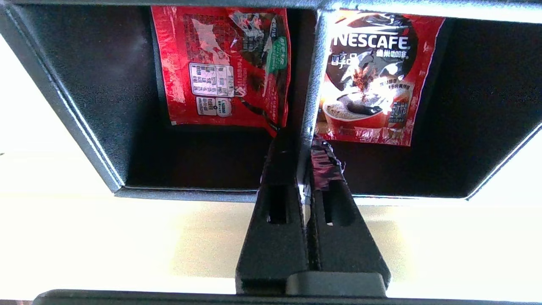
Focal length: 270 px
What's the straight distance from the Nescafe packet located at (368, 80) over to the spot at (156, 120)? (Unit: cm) Straight line: 14.2 cm.
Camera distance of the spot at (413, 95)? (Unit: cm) 18.4 cm.
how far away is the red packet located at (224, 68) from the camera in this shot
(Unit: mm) 174 mm or so.
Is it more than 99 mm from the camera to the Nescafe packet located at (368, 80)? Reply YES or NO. YES
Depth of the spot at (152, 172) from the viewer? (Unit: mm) 158 mm or so.
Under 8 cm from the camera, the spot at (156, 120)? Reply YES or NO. NO
